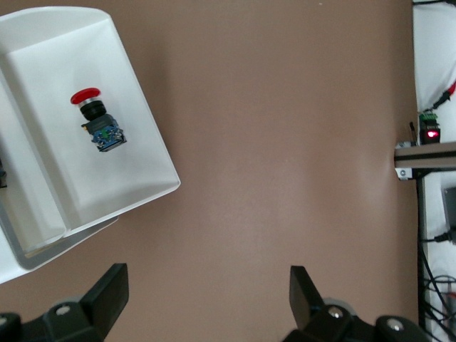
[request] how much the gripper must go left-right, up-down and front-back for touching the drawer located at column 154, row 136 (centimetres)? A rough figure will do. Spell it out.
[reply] Nine centimetres left / eight centimetres up / twenty-three centimetres forward
